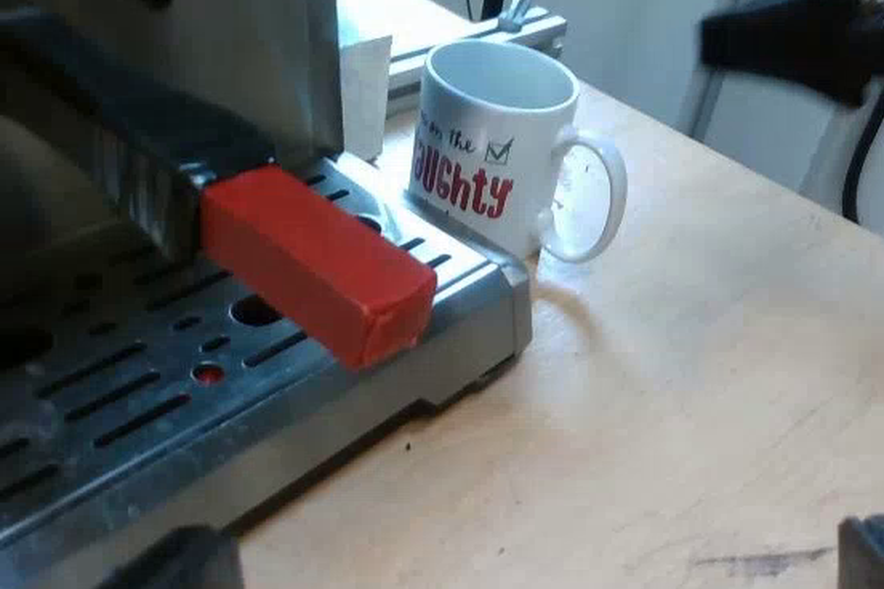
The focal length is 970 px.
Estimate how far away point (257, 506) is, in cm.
37.8
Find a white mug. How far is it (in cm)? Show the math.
Location: (497, 144)
Edges: (416, 137), (624, 164)
Apparent size = √((624 − 416)² + (164 − 137)²) = 210 px
Physical size ≈ 10.7 cm
Depth = focal length × physical size ÷ apparent size = 970 × 10.7 ÷ 210 = 49.4 cm
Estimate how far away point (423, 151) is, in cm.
50.0
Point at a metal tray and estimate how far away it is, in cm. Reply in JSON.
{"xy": [465, 312], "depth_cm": 41.2}
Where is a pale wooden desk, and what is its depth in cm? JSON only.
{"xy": [687, 448], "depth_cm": 45.4}
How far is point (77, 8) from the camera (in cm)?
33.4
